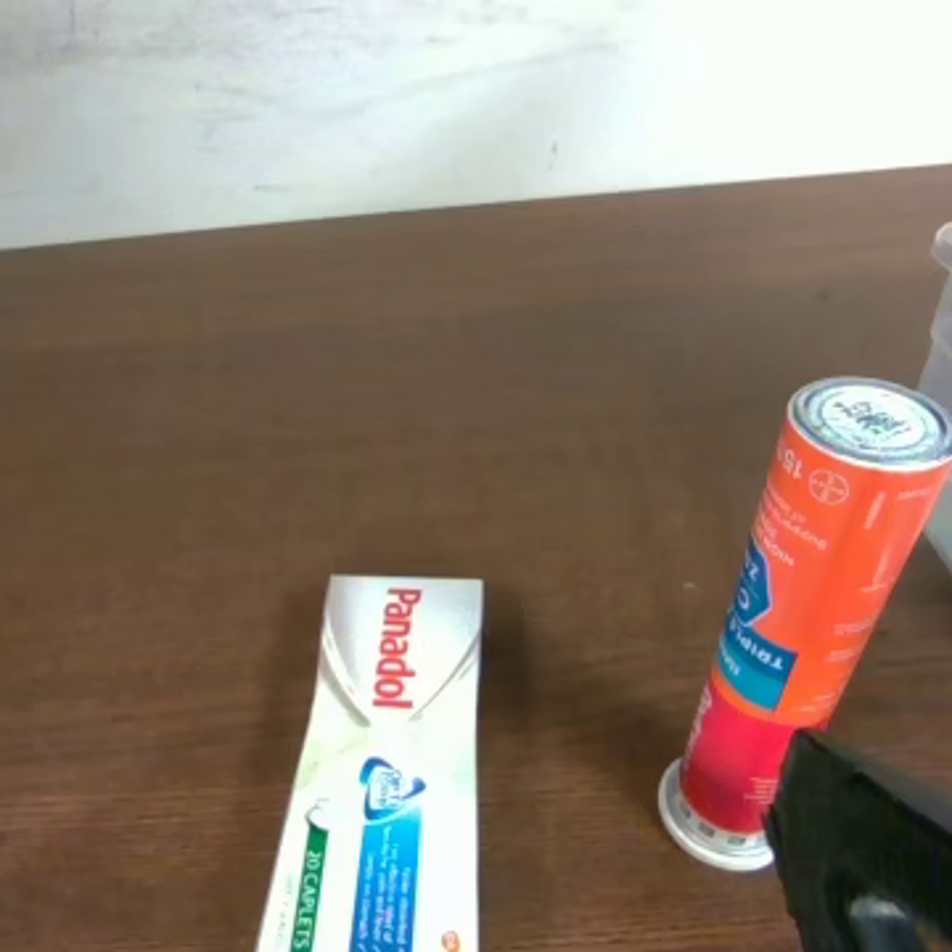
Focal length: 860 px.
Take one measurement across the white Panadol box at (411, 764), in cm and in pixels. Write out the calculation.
Real size ≈ 4.6 cm
Edge pixels: (299, 764), (473, 765)
Size in the image = √((473 - 299)² + (765 - 764)²) = 174 px
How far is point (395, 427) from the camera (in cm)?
39.4
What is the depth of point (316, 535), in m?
0.342
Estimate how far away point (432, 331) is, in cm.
45.8
